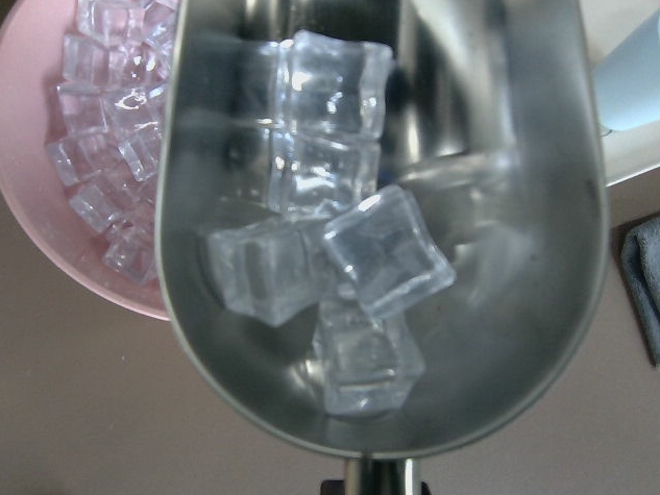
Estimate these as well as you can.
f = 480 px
1. What's the camera depth reading for the spot at pixel (453, 432)?
Roughly 0.121 m
2. What distance separates the spot at pixel (637, 50) from the camera?
Roughly 0.317 m
3. depth from camera for the spot at pixel (395, 475)
Roughly 0.109 m
4. Taking depth into account, what's the distance between the spot at pixel (637, 50) and the spot at pixel (418, 370)?
Roughly 0.302 m
5. Is it the spot at pixel (424, 344) or the spot at pixel (74, 354) that's farther from the camera?
The spot at pixel (74, 354)
6. Guess how far the spot at pixel (418, 370) is from the lens.
Roughly 0.140 m
7. what depth is the spot at pixel (428, 83) at
Roughly 0.187 m
